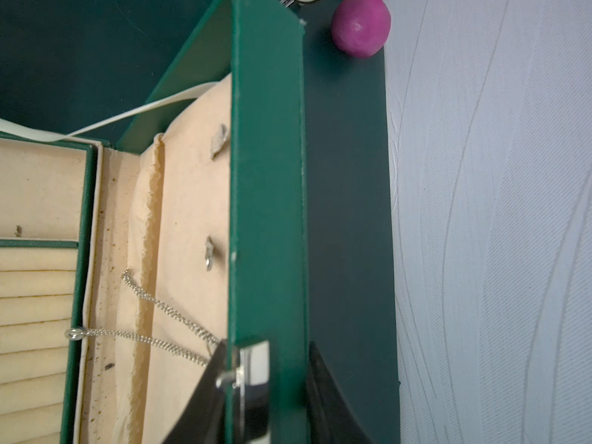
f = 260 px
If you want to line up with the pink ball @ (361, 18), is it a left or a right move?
The pink ball @ (361, 18) is positioned to the gripper's right.
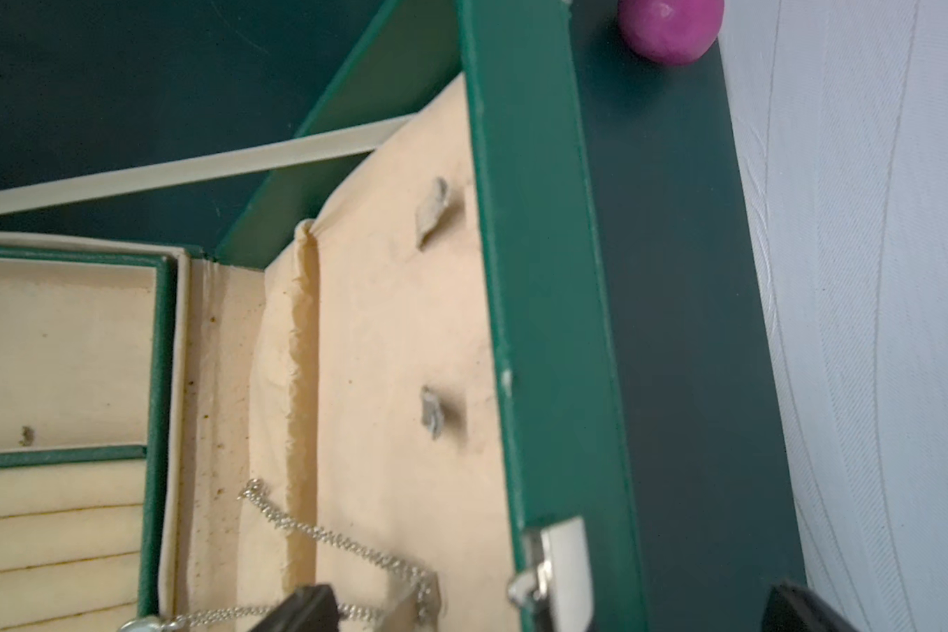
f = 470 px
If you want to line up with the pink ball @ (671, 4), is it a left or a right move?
The pink ball @ (671, 4) is positioned to the gripper's right.
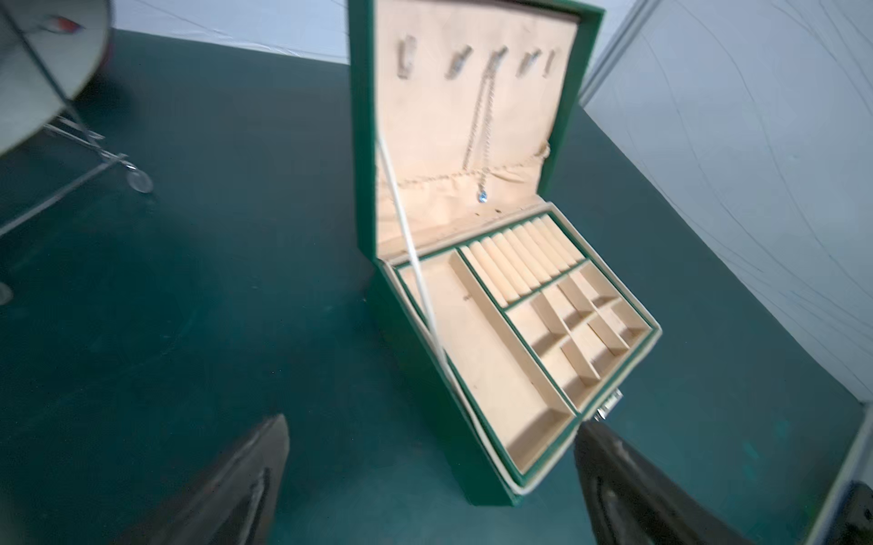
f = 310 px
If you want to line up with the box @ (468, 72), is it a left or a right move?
The box @ (468, 72) is positioned to the gripper's right.
